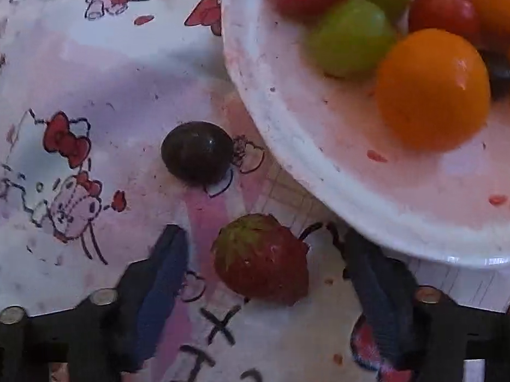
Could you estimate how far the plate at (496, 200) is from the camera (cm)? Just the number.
10.9
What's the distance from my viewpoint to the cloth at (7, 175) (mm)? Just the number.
125
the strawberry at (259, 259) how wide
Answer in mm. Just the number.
31
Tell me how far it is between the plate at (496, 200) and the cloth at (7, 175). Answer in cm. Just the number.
21.3
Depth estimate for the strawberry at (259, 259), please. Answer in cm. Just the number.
9.9
